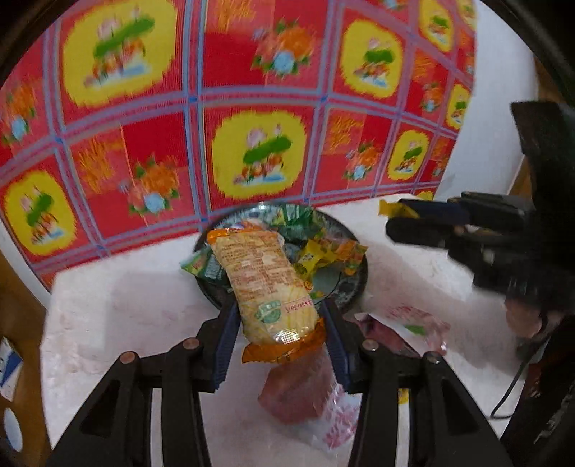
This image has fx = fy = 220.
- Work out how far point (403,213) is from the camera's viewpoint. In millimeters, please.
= 132
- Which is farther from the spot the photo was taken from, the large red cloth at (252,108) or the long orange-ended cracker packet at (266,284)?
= large red cloth
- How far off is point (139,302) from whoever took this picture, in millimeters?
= 175
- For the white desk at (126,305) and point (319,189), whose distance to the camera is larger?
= point (319,189)
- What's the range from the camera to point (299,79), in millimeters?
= 188
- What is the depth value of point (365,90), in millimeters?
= 220
